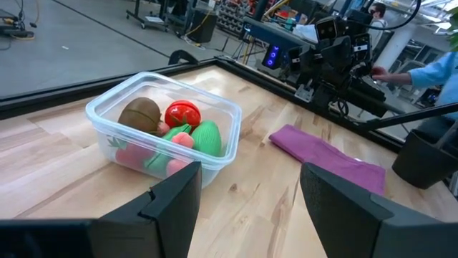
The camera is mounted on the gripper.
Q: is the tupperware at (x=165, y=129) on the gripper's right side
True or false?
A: False.
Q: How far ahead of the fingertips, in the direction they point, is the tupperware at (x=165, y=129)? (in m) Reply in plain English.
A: Counting only the direction the gripper points, the tupperware at (x=165, y=129) is ahead of the jaw tips by 0.217 m.
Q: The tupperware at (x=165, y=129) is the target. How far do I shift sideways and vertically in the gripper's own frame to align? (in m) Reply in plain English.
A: The alignment correction needed for the tupperware at (x=165, y=129) in the tool frame is 0.105 m to the left and 0.055 m down.
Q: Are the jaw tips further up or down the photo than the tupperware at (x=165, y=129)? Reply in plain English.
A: The jaw tips are further down in the photo.
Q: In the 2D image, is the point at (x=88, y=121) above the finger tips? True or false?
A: True.
